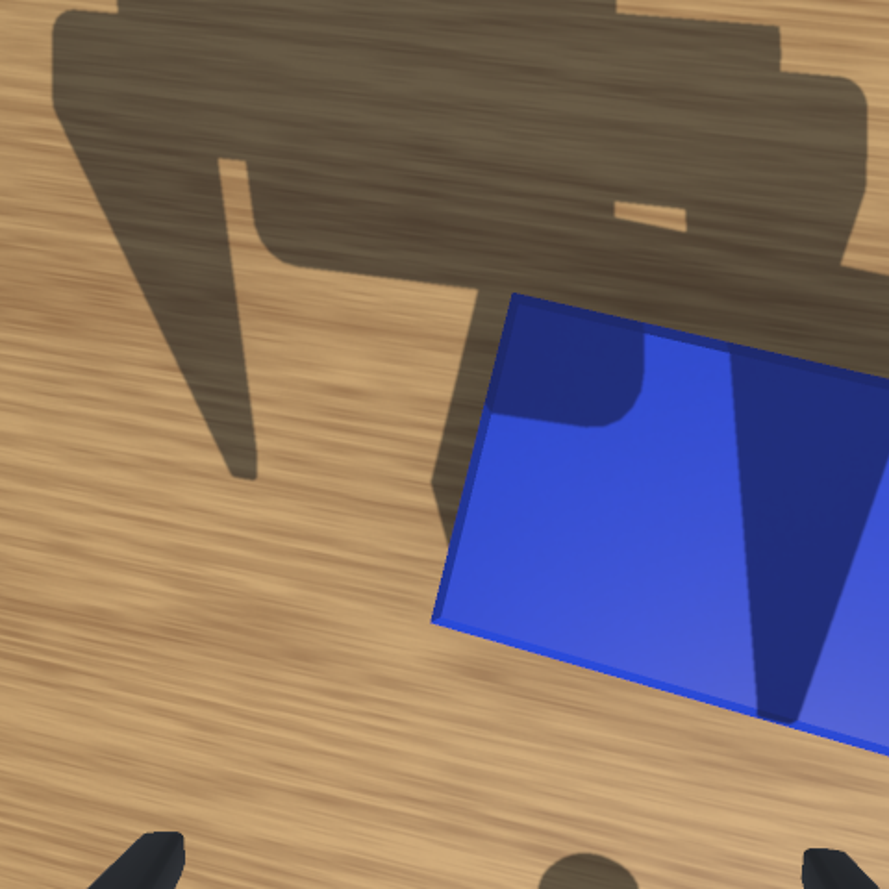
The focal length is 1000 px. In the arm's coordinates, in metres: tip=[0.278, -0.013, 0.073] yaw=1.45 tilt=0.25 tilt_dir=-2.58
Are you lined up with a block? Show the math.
Block: pixel (778, 543)
Spot straight below the gripper: (539, 738)
Gap right in the image ≈ 0.031 m
Gap up in the image ≈ 0.032 m
Image right, in the arm's axes = (cos(yaw), sin(yaw)) = (cos(1.45), sin(1.45)) = (0.121, 0.993)
Image up, in the arm's axes = (-sin(yaw), cos(yaw)) = (-0.993, 0.121)
Move = gap right × image right + gap up × image up = 0.031 × (0.121, 0.993) + 0.032 × (-0.993, 0.121) = (-0.028, 0.035) m
Goal = tip + move = (0.278, -0.013) + (-0.028, 0.035) = (0.250, 0.022) m
Distance to move = √((-0.028)² + 0.035²) = 0.045 m
Lined up (within 0.02 m)? 0.045 ≥ 0.02, so no
